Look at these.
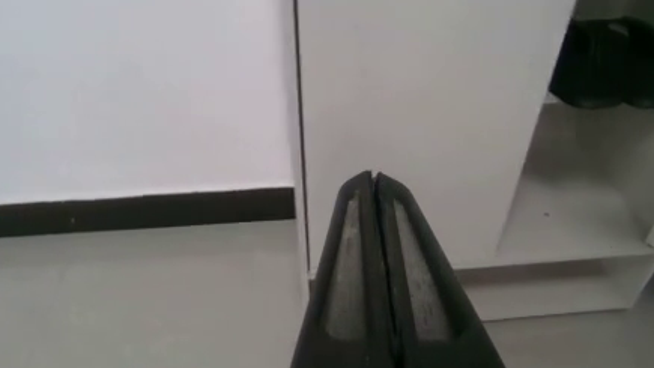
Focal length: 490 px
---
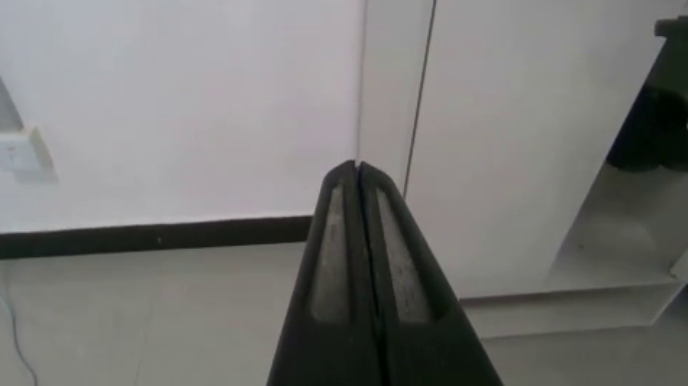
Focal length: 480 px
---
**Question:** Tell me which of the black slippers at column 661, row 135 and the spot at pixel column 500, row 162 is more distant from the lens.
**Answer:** The black slippers at column 661, row 135.

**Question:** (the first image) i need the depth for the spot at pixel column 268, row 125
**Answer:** 0.706 m.

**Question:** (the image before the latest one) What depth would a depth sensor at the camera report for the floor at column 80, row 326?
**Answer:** 0.659 m.

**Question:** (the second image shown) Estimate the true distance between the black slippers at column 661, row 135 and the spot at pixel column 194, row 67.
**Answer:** 0.635 m.

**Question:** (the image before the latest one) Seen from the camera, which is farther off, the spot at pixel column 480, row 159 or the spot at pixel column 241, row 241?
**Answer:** The spot at pixel column 241, row 241.

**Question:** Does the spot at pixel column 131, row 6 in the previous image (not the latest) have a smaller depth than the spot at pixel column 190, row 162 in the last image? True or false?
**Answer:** True.

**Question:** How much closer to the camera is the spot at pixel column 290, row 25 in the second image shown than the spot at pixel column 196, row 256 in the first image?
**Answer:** 0.118 m.

